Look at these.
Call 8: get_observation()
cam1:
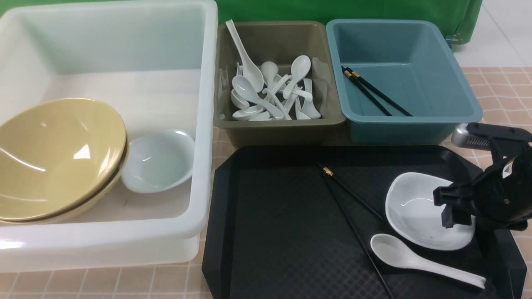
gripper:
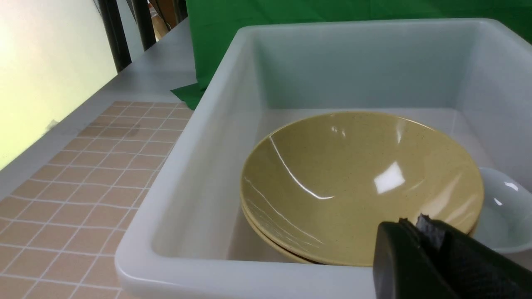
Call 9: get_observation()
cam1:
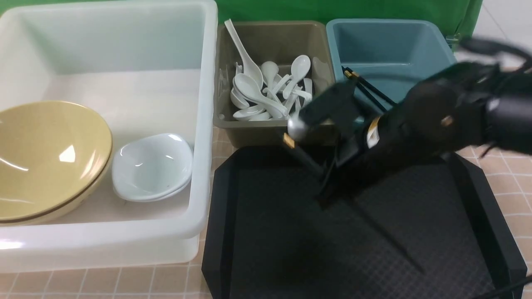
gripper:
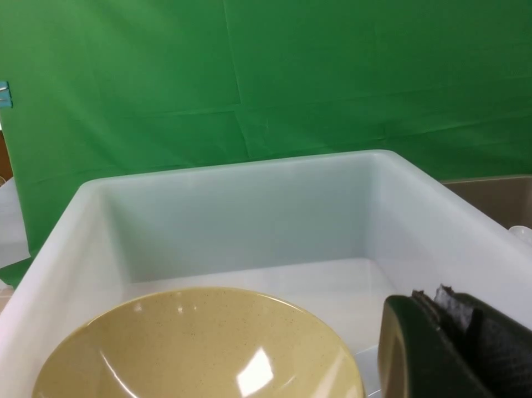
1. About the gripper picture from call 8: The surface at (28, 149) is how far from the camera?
63.6 cm
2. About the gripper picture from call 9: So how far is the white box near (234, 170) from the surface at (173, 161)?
9.6 cm
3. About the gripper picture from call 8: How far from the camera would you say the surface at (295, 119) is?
65.5 cm
